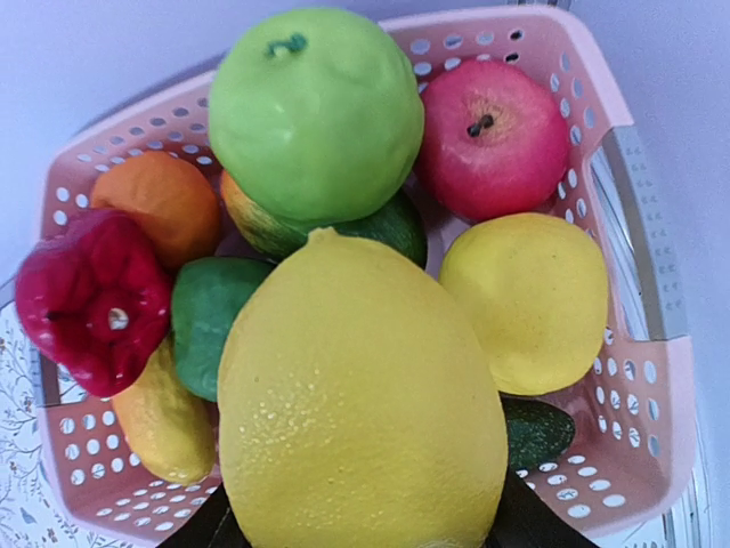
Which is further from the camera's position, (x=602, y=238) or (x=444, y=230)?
(x=444, y=230)

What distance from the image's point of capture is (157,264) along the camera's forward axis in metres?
0.147

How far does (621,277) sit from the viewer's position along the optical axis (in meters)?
0.132

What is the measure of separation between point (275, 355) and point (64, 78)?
0.681 feet

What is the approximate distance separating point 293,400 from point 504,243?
0.322 ft

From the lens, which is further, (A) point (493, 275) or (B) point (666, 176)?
(B) point (666, 176)

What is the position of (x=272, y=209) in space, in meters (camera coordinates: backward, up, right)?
(-0.124, 0.020, -0.031)

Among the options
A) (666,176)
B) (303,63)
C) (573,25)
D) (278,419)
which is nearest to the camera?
(278,419)

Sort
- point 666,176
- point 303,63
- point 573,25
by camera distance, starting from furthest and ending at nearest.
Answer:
point 666,176
point 573,25
point 303,63

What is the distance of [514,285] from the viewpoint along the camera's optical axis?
12.4cm

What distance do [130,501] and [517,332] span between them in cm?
21.2

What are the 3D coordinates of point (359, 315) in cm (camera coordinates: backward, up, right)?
(-6.7, -0.8, -0.1)

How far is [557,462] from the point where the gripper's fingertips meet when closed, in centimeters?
11.7

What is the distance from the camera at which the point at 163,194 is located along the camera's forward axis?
164 millimetres

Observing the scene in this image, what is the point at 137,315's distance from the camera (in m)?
0.141

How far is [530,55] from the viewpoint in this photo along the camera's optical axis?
0.490 ft

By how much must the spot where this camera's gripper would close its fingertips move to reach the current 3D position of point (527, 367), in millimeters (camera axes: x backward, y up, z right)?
(-31, 19, 55)

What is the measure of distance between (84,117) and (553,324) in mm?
267

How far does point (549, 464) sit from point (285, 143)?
0.177 m

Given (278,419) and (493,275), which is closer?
(278,419)

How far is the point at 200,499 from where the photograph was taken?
0.557 ft

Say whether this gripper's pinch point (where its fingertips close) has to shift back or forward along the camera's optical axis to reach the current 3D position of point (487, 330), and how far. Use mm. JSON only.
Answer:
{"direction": "forward", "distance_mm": 34}

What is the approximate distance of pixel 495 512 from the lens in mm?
67

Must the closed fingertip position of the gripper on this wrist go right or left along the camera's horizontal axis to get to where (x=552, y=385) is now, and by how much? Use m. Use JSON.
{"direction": "right", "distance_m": 0.067}

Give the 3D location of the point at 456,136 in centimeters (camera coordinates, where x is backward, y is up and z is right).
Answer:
(-14.3, 5.3, 3.5)

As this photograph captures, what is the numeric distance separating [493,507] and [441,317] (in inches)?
1.60

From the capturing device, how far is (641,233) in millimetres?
113
